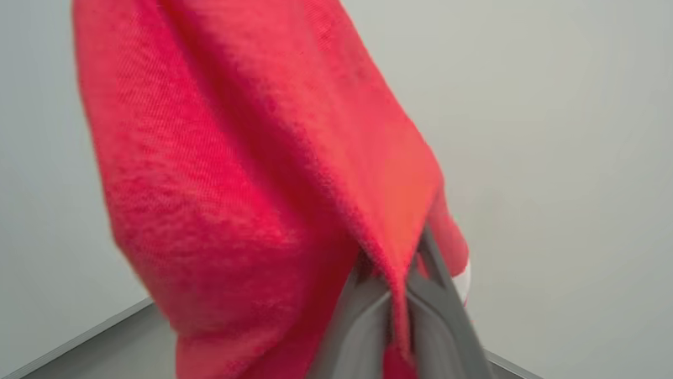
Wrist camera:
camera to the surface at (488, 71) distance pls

58.1 cm

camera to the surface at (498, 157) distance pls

60.9 cm

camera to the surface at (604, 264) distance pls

55.2 cm

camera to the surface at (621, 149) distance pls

50.6 cm

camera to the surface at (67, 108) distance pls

57.7 cm

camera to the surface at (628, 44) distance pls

47.0 cm

